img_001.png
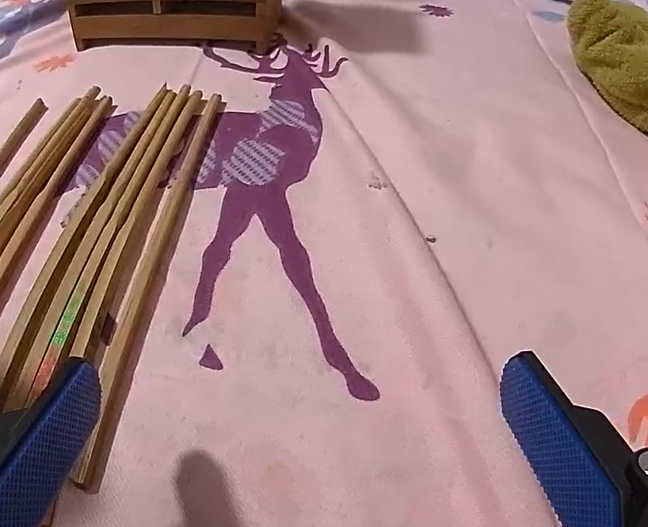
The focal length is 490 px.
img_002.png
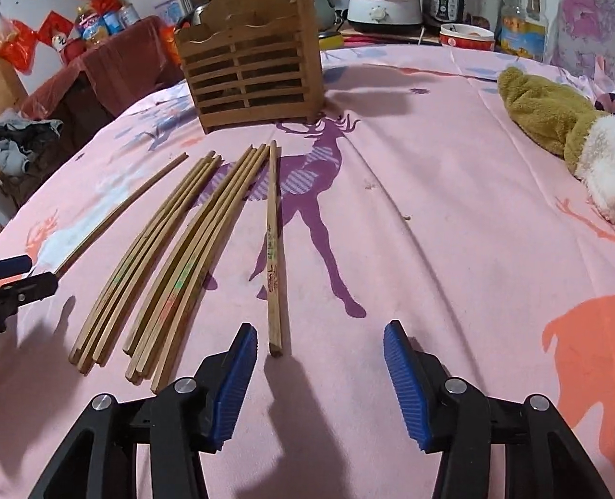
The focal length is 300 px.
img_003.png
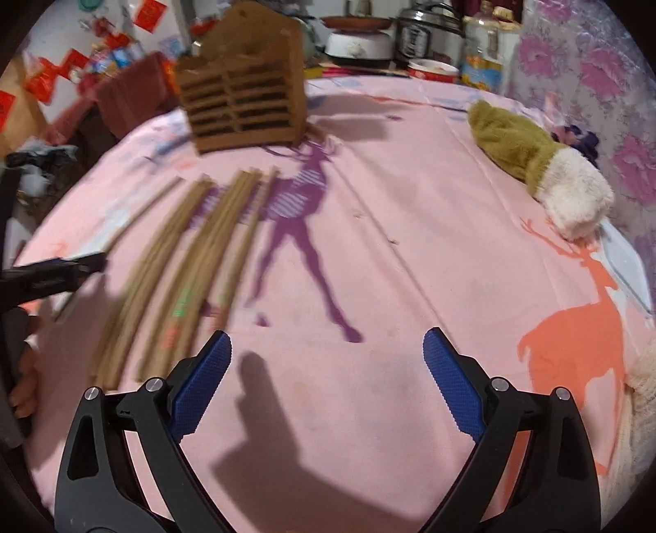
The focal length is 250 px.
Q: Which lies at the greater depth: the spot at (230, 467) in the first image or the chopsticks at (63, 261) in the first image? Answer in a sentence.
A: That would be the chopsticks at (63, 261) in the first image.
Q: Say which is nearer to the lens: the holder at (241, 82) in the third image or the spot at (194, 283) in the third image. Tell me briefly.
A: The spot at (194, 283) in the third image.
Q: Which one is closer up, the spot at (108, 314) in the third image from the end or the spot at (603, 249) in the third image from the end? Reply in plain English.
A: Looks like the spot at (108, 314) in the third image from the end.
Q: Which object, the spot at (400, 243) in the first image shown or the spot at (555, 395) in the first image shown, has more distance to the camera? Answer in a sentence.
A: The spot at (400, 243) in the first image shown is the farther one.
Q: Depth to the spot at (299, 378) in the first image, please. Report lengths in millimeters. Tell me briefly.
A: Estimated at 152 mm.
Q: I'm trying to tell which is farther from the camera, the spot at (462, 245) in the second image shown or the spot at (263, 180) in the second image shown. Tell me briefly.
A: The spot at (263, 180) in the second image shown.
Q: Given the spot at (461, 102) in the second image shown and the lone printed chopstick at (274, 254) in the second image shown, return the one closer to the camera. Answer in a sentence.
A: The lone printed chopstick at (274, 254) in the second image shown is closer.
